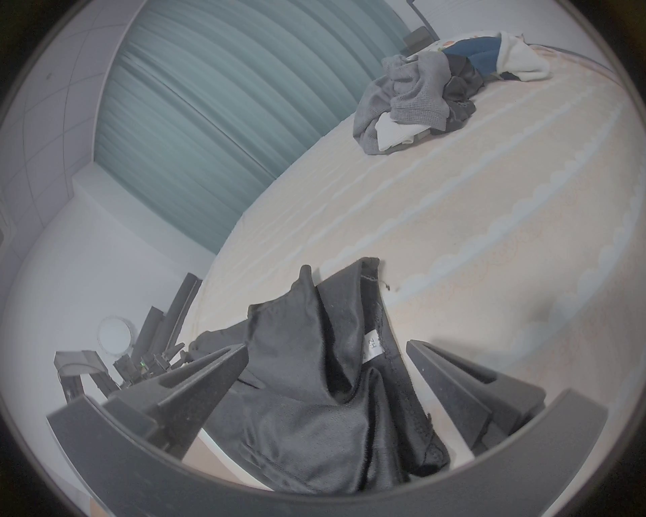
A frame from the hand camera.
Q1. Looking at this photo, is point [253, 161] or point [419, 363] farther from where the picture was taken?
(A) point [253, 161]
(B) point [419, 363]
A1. (A)

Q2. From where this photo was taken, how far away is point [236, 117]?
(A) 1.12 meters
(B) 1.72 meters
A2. (A)

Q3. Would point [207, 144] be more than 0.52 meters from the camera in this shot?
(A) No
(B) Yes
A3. (B)

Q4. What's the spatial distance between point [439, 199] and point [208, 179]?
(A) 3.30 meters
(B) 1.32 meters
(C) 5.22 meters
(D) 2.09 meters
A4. (D)

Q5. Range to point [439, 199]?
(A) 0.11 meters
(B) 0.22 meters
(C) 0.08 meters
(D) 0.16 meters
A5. (D)

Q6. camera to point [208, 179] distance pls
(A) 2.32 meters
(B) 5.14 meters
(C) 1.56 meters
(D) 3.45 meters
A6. (C)

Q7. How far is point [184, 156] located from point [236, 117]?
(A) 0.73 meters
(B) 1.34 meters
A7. (A)

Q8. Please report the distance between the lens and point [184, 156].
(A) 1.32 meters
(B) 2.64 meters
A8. (A)

